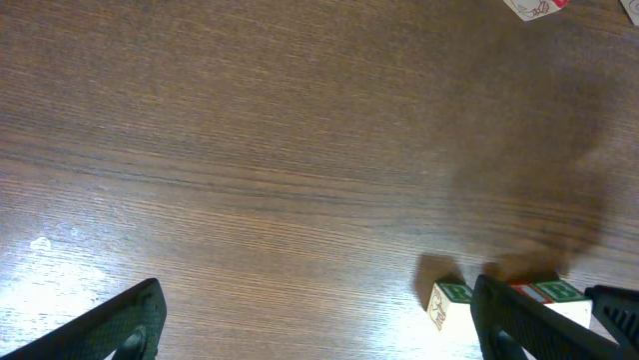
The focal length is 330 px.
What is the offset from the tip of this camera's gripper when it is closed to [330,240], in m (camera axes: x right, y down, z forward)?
(0.009, 0.012, 0.153)

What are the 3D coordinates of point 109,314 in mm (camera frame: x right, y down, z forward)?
(-47, 30, 71)

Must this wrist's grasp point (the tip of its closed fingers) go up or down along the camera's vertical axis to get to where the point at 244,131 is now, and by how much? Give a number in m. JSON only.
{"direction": "up", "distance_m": 0.068}

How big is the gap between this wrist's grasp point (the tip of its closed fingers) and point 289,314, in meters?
0.182

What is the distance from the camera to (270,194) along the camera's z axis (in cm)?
23.6

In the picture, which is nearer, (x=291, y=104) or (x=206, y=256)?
(x=291, y=104)

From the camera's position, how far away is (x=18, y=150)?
0.215 meters

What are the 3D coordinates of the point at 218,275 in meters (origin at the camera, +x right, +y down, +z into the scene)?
(-0.078, 0.072, 0.247)

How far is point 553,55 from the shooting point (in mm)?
229

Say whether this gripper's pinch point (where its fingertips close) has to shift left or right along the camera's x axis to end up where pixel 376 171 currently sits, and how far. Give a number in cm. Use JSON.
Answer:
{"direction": "right", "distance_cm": 4.3}

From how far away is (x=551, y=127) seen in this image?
242 millimetres

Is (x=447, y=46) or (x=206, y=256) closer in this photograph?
(x=447, y=46)

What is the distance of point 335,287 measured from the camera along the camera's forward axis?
25.8 centimetres

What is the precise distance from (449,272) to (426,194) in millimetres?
71

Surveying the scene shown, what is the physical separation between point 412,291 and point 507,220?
9.5 centimetres

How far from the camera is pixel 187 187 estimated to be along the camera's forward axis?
230 millimetres

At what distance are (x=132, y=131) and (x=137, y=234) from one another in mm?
74

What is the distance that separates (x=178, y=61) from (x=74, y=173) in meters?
0.106

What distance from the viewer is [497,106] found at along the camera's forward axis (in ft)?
0.770

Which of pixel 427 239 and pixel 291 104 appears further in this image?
pixel 427 239

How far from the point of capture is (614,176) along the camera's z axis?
25.5 centimetres

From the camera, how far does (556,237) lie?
264 mm

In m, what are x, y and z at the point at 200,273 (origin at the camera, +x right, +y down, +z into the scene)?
(-0.091, 0.070, 0.246)

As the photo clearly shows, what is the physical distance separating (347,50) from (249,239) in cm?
15.2

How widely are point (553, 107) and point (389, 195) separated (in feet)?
0.452
